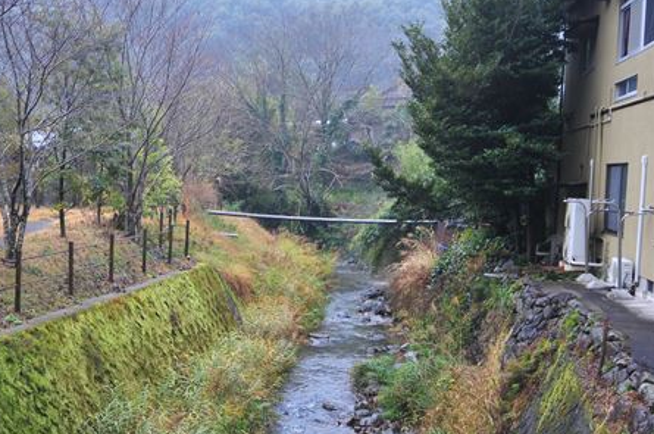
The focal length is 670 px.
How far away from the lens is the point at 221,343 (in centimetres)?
1328

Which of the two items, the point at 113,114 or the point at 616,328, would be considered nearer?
the point at 616,328

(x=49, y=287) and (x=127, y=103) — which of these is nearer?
(x=49, y=287)

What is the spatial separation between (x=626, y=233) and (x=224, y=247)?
12365 mm

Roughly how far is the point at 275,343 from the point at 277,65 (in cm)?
2823

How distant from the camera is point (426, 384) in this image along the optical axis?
11.2 metres

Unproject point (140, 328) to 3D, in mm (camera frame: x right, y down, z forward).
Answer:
(-3040, 1815, 10746)

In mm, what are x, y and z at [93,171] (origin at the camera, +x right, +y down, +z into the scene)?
(-5695, -1111, 16062)

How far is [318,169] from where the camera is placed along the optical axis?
3764 cm

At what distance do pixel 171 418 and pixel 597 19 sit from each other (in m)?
11.9

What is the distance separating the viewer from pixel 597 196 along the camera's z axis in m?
13.8

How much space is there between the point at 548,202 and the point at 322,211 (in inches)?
789

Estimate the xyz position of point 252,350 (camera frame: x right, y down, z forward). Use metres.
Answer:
(-1.43, 2.54, 12.68)

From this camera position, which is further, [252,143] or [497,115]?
[252,143]

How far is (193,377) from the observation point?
33.5ft

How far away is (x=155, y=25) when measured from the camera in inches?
638

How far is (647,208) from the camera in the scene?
10823mm

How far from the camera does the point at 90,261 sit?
485 inches

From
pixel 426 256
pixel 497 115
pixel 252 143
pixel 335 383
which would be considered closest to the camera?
pixel 335 383

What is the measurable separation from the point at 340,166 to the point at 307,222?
5433 mm

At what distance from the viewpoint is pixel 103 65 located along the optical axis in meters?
14.2

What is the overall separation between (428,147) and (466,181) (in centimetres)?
125

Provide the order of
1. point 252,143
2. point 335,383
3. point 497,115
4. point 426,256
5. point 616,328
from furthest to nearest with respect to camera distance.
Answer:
1. point 252,143
2. point 426,256
3. point 497,115
4. point 335,383
5. point 616,328
